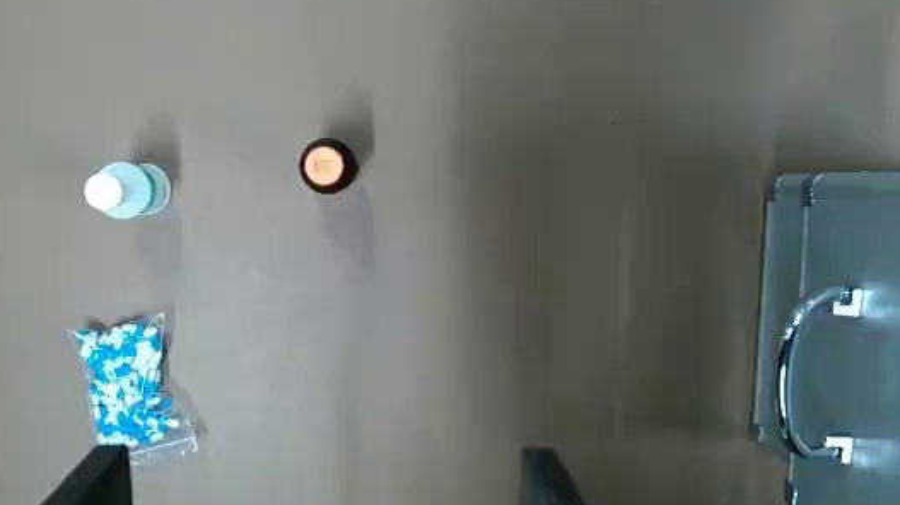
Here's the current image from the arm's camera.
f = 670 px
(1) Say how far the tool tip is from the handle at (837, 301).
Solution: Approx. 408 millimeters
